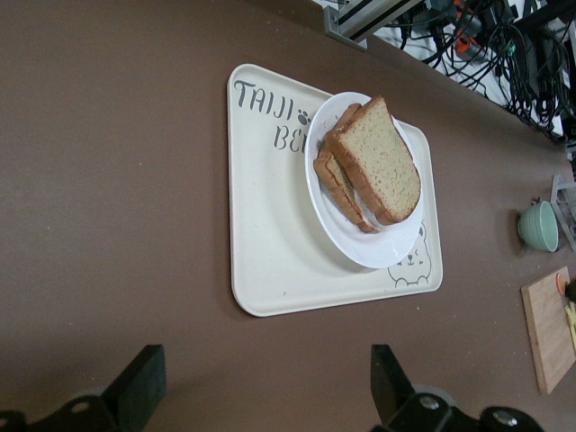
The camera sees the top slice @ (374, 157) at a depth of 40.8cm.
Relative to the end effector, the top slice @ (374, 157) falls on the right.
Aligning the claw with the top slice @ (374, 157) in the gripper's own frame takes 10.8cm right and 11.4cm up.
